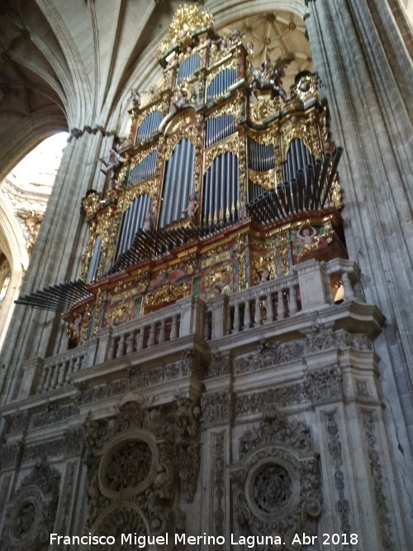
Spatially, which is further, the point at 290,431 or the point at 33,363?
the point at 33,363

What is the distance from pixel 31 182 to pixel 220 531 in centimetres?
2419

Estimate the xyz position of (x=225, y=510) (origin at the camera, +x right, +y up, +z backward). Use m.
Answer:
(0.20, -2.47, -5.12)

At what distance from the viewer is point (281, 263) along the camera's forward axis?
7969mm

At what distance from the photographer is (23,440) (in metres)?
7.70

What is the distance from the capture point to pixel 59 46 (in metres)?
17.8

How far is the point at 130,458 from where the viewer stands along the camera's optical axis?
6.10m

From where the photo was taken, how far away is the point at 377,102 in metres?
8.20

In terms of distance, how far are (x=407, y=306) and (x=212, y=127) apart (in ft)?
23.4

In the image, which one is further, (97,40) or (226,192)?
(97,40)

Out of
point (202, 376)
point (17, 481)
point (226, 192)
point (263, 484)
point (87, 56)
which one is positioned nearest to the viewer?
point (263, 484)

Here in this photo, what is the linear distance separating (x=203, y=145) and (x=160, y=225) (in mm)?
2314

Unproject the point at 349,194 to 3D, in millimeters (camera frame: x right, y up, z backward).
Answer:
(2211, 1249, -7520)

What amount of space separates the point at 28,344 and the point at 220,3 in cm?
1354

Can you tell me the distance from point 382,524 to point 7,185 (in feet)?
81.2

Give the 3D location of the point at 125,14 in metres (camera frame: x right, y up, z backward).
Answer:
(-2.95, 9.46, -17.67)

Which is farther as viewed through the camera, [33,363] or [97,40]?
[97,40]

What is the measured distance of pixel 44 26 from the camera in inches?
720

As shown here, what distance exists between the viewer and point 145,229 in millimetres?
9719

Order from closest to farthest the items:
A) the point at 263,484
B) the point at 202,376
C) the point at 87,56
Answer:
the point at 263,484, the point at 202,376, the point at 87,56

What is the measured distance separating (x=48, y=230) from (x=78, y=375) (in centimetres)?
668

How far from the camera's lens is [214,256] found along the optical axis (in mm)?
8664

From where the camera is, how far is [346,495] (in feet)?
14.7
